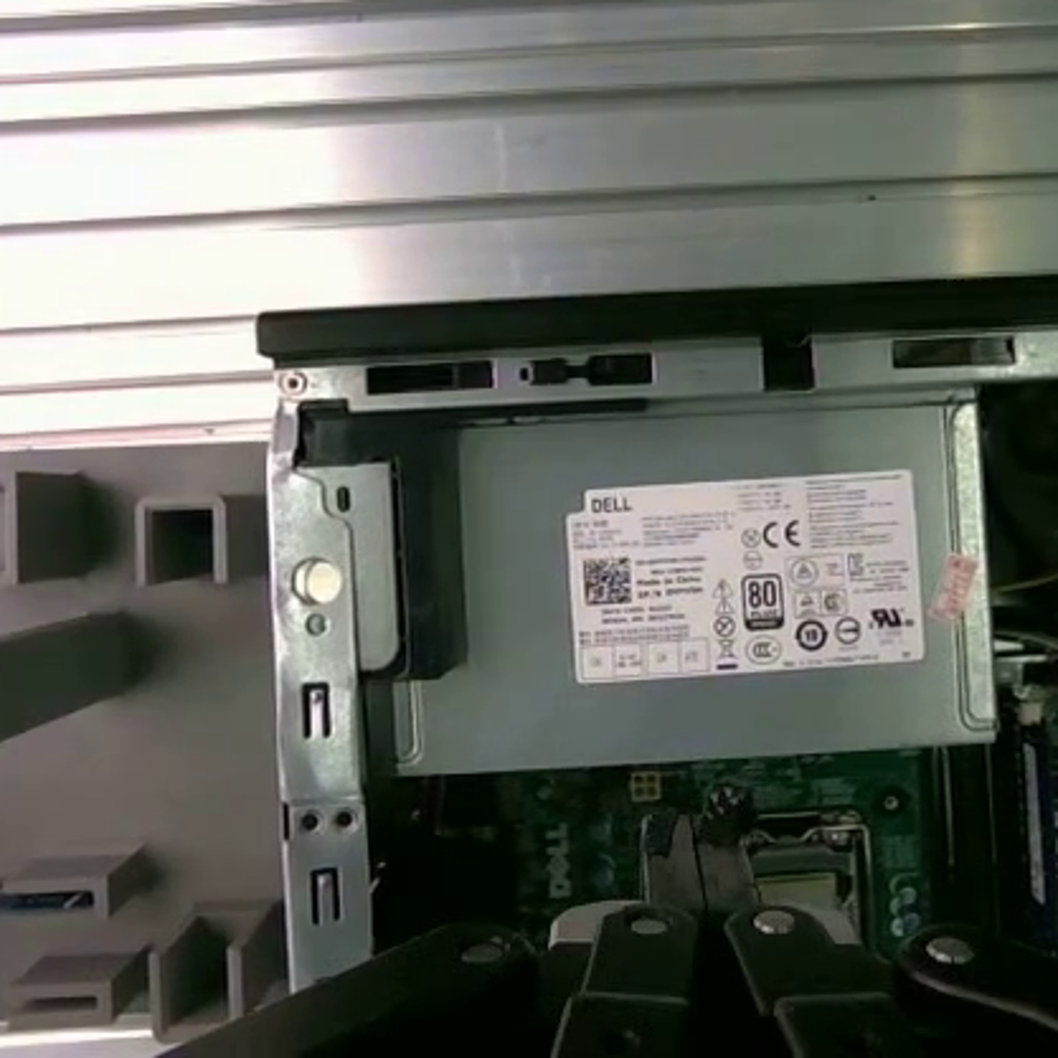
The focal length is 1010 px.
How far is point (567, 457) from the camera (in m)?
0.222
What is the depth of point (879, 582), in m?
0.223
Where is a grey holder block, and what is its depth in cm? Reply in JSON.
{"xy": [41, 539], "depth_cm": 34.4}
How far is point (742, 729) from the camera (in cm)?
22.2
